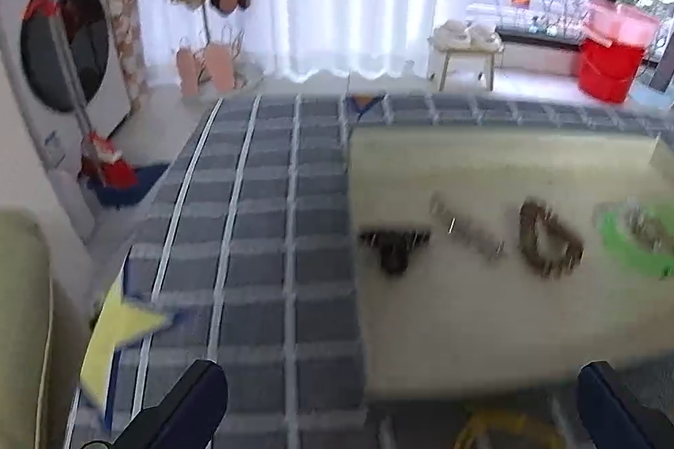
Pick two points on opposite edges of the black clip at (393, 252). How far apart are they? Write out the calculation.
Physical span: about 2.7 cm
Edge pixels: (393, 276), (394, 229)
Span in pixels = sqrt((394 - 393)^2 + (276 - 229)^2) = 47 px
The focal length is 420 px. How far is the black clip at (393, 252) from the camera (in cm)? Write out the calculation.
Distance from the camera = focal length * physical span / span in pixels = 420 * 2.7 / 47 = 24.1 cm
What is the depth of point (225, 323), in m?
0.217
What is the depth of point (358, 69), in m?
1.779
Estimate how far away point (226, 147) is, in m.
0.337
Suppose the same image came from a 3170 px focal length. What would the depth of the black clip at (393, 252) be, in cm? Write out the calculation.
Distance from the camera = focal length * physical span / span in pixels = 3170 * 2.7 / 47 = 182.1 cm
